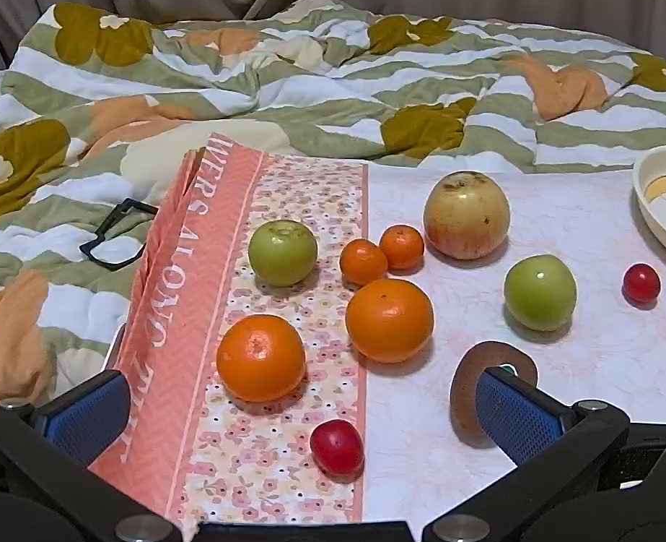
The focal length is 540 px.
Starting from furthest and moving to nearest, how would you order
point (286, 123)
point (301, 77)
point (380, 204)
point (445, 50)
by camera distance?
point (445, 50), point (301, 77), point (286, 123), point (380, 204)

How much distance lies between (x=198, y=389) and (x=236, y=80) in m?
0.830

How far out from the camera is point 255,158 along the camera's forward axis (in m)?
0.576

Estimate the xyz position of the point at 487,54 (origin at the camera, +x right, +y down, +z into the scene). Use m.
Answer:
(0.357, -0.487, 1.124)

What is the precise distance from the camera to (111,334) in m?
0.652

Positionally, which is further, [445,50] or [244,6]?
[244,6]

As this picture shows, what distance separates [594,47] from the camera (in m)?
1.188

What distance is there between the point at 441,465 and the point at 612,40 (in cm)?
140.0

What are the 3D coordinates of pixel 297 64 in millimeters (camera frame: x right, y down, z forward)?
(-75, -457, 1136)

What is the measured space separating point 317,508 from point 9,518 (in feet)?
0.877

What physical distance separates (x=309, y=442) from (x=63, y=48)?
108.3cm

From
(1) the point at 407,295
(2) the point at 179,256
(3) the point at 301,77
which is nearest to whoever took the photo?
(1) the point at 407,295

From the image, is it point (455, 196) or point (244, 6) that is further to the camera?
point (244, 6)

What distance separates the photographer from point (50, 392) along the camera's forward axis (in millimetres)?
643

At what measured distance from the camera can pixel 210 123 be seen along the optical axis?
34.96 inches

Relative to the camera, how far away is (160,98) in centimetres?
97.6

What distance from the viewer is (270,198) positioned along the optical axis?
0.510 metres

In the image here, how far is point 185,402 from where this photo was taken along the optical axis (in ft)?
1.159

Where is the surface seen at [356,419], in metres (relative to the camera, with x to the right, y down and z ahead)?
(0.015, 0.096, 0.341)

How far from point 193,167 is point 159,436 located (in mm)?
286

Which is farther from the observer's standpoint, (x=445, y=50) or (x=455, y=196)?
(x=445, y=50)

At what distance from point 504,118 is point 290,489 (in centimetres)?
76.3

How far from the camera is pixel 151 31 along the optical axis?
3.465 ft
